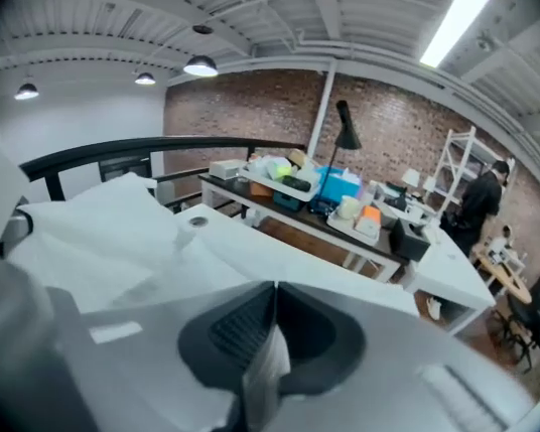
- How far is the surface at [276, 228] from the surface at [406, 300]?
A) 1.66 metres
B) 0.23 metres
C) 0.44 metres
D) 0.86 metres
- A
- What's the as-the-crow-flies distance from the surface at [346, 92] to the surface at [390, 174]?
A) 0.52 metres
B) 0.89 metres
C) 1.55 metres
D) 2.70 metres
- C
- Of the two, the surface at [374, 241] and the surface at [346, 92], which is closest to the camera?
A) the surface at [374, 241]
B) the surface at [346, 92]
- A
- the depth at the surface at [390, 174]?
A) 0.92 metres
B) 2.01 metres
- B
